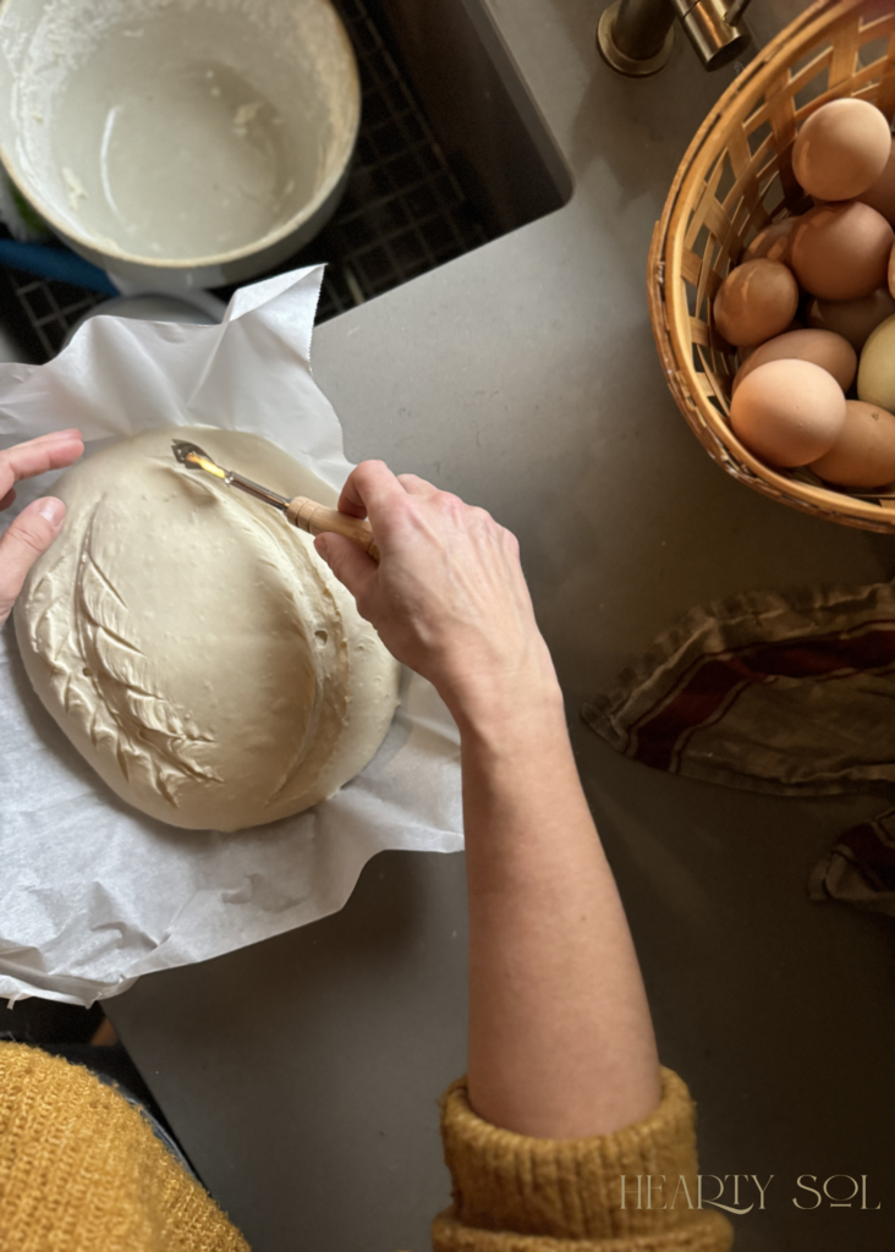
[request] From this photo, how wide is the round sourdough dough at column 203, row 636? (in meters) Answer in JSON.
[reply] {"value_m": 0.224}
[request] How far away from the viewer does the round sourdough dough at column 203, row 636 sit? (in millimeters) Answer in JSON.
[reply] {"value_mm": 534}
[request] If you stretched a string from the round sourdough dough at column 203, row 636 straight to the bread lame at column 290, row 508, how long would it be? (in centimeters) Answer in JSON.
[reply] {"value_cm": 8.7}
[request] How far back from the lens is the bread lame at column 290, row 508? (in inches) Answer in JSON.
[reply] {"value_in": 20.0}
